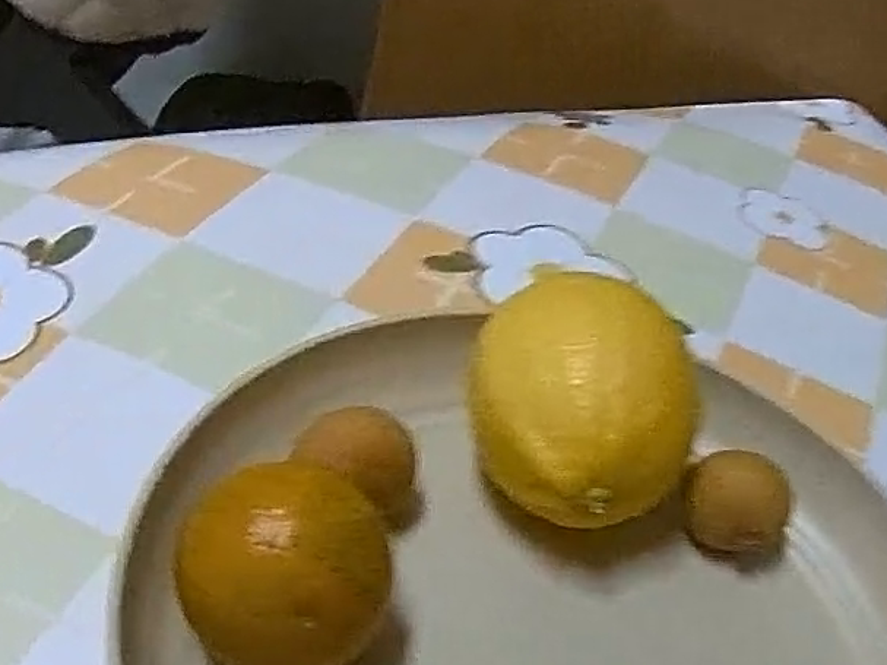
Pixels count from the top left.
Which side edge of the image is the lemon not close to, left or right? Answer: Left
After spinning the image half a turn, is the lemon on the left-hand side? Answer: Yes
As a diptych made by cutting this image in two, which panel omits the part of the beige plate at (x=680, y=662), left or right? Answer: Left
